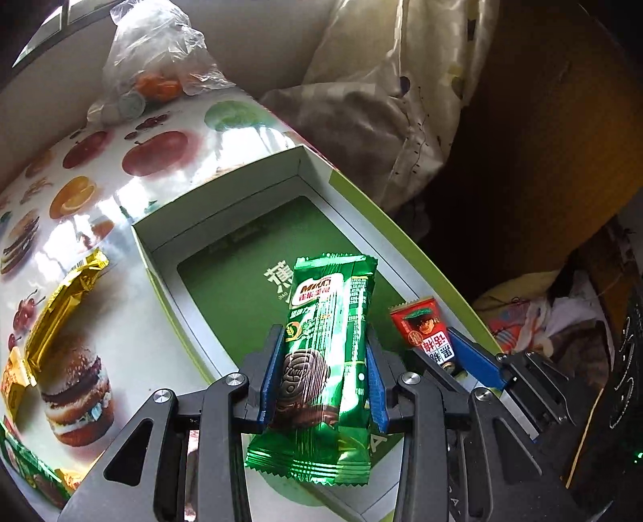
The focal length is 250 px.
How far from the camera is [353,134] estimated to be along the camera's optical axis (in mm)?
439

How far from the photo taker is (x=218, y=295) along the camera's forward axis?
0.151 metres

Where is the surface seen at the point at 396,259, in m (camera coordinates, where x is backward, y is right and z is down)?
(-0.177, 0.057, -0.007)

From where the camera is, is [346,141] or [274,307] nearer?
[274,307]

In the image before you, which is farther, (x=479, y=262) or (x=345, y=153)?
(x=479, y=262)

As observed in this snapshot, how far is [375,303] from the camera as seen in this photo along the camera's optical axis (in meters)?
0.169

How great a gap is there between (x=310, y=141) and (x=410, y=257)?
396mm

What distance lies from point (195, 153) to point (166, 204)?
11.3 centimetres

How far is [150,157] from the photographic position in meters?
0.200

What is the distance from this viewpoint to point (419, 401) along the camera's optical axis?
0.065 meters

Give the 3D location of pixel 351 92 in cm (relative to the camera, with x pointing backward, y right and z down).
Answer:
(-39.2, 6.3, -35.0)

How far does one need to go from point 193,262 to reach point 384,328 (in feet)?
0.458

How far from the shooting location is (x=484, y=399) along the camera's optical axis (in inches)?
2.37

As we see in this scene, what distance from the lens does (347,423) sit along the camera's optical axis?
0.082 meters

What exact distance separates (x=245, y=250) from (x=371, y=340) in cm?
11.0

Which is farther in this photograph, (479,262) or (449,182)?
(479,262)

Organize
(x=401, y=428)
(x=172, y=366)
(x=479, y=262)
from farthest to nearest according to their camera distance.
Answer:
(x=479, y=262)
(x=172, y=366)
(x=401, y=428)

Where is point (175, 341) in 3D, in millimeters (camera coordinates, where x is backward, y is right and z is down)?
(-133, -92, 45)

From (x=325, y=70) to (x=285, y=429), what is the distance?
62.1cm

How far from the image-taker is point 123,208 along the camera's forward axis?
0.546ft

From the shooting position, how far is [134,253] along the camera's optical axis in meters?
0.151

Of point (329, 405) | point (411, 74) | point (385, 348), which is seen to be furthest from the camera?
point (411, 74)

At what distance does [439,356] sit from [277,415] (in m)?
0.103
